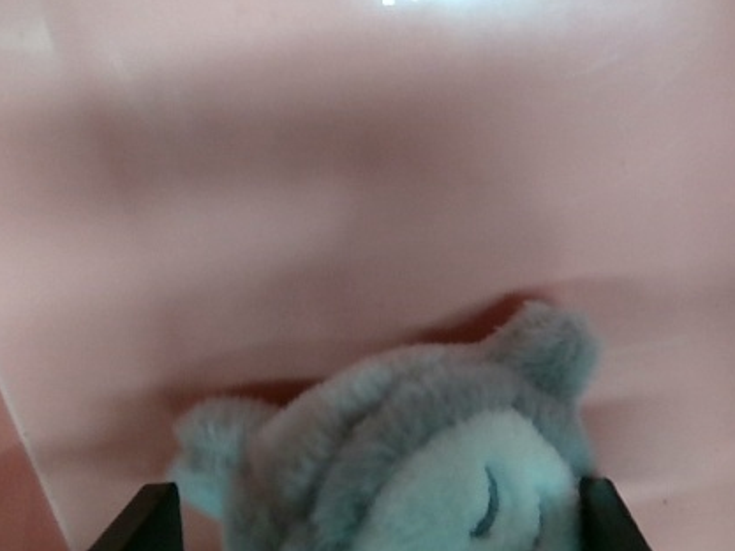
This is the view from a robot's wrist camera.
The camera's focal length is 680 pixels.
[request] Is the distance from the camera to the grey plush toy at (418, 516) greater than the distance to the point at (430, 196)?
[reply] no
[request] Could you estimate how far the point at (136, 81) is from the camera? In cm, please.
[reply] 16.4 cm
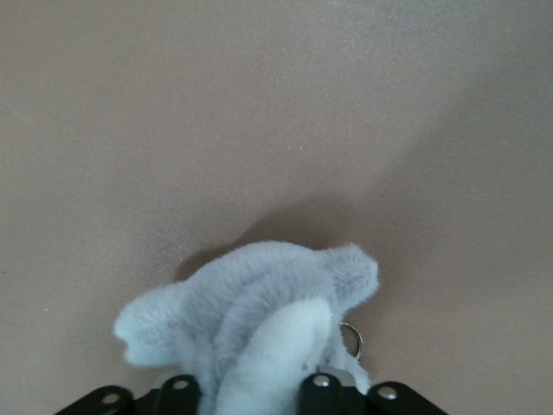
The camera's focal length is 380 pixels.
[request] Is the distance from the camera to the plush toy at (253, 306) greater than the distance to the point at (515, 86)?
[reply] no
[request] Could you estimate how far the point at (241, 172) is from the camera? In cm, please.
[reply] 17.0 cm
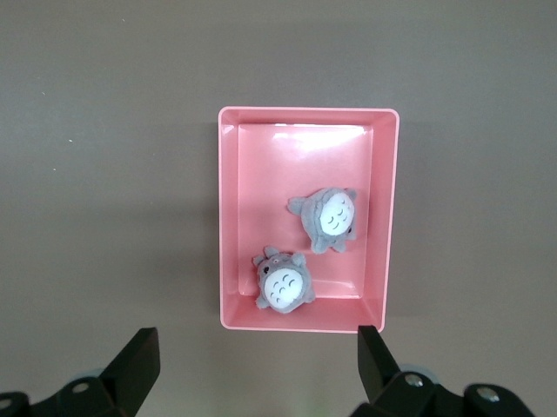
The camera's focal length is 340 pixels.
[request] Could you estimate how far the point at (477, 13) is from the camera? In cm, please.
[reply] 50.5 cm
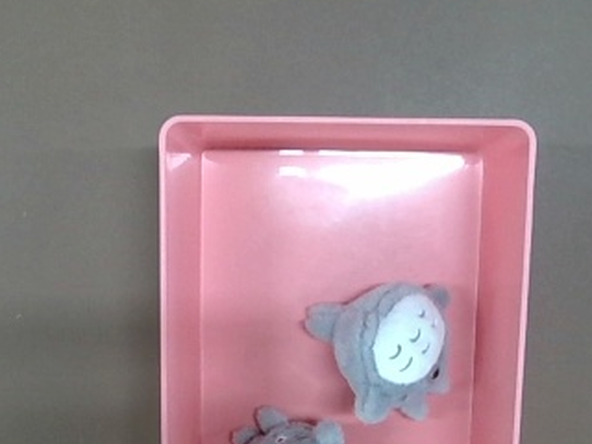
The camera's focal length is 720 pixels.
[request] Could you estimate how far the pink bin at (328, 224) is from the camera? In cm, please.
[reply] 56.4 cm
